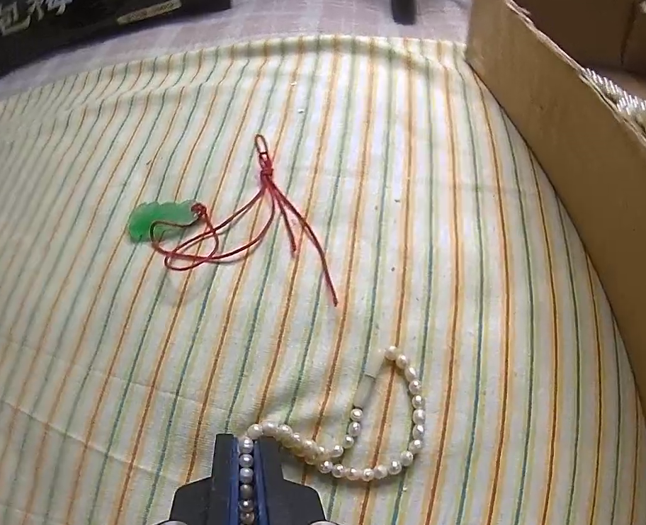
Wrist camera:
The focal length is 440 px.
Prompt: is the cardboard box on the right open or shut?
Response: it's open

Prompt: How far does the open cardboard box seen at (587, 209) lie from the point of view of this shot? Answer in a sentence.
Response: It's about 5.6 inches away.

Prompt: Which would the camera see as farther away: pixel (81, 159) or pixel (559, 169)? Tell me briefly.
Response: Looks like pixel (81, 159).

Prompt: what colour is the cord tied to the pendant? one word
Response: red

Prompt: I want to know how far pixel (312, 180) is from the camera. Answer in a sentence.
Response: That's 6.7 inches.

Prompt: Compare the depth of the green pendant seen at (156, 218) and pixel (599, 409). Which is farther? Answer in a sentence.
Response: The more distant is the green pendant seen at (156, 218).

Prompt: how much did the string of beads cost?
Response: can't tell from the photo

